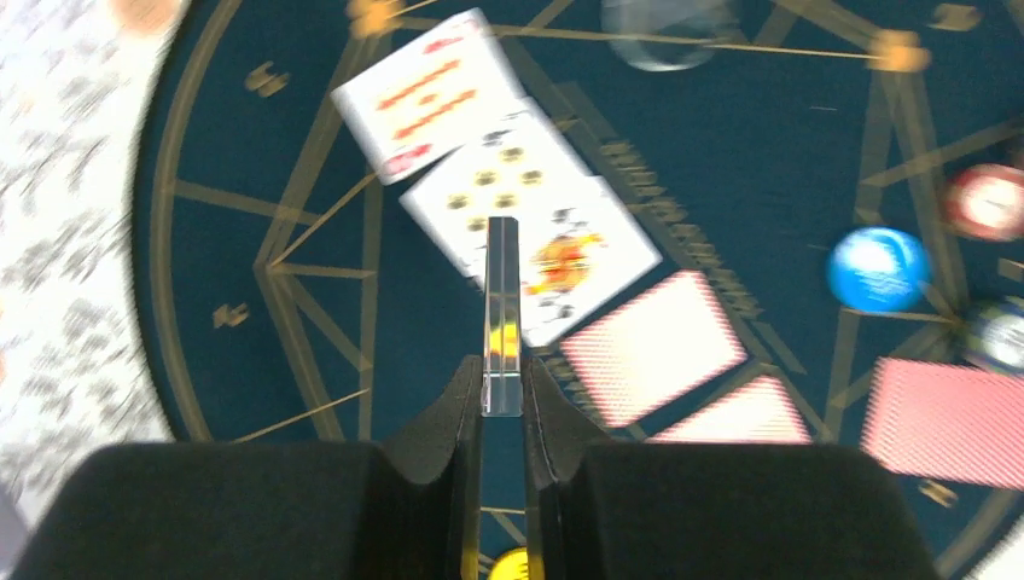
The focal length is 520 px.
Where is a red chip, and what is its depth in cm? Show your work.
Position in the image: (987, 187)
Endpoints: (985, 164), (985, 238)
Span in pixels = 238 - 164 = 74 px
True span ≈ 4.1 cm
Distance from the camera = focal length · true span / span in pixels = 520 · 4.1 / 74 = 28.8 cm
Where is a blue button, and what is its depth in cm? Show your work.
Position in the image: (879, 271)
Endpoints: (828, 270), (930, 270)
Span in pixels = 930 - 828 = 102 px
True span ≈ 6.1 cm
Distance from the camera = focal length · true span / span in pixels = 520 · 6.1 / 102 = 31.1 cm
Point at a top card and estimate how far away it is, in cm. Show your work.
Position in the image: (417, 105)
Endpoints: (358, 140), (502, 53)
Span in pixels = √((502 - 358)² + (140 - 53)²) = 168 px
True span ≈ 9.7 cm
Distance from the camera = focal length · true span / span in pixels = 520 · 9.7 / 168 = 30.0 cm
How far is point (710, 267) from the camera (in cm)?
30.7
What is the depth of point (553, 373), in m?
0.32
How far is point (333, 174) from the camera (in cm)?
30.5
